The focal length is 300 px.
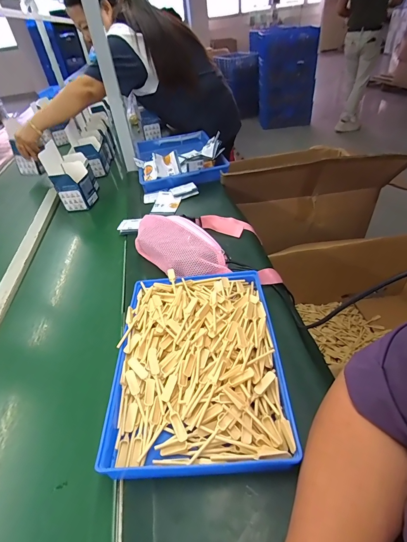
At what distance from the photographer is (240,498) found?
33.9cm

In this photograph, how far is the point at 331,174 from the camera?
0.955 m

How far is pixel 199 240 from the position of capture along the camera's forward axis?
62.7cm

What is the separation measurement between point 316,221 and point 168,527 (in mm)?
1017

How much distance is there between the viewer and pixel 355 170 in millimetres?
927

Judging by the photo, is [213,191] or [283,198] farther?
[283,198]

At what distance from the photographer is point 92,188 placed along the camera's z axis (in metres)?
0.959

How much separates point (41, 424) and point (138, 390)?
18.2 centimetres

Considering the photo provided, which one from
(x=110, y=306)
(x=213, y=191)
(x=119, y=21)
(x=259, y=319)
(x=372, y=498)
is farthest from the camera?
(x=119, y=21)

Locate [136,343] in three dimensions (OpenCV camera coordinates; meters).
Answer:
(-0.104, 0.114, 0.467)

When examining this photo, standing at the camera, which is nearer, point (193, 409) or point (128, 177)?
point (193, 409)

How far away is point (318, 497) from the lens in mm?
282

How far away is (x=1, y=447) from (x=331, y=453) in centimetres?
42.4

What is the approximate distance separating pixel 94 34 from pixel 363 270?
1096mm

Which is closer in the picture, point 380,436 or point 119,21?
point 380,436

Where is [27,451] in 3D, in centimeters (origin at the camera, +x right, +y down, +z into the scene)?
(-25.0, 25.8, 42.7)

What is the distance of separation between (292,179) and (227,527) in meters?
0.910

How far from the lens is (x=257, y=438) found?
0.356m

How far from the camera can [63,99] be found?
101.0cm

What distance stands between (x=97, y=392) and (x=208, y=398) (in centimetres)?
26.3

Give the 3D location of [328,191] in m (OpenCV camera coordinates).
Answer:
(0.439, -0.279, 1.056)

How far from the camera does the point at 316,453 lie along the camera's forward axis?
0.308m

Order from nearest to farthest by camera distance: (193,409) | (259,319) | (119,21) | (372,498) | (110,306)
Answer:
(372,498) → (193,409) → (259,319) → (110,306) → (119,21)
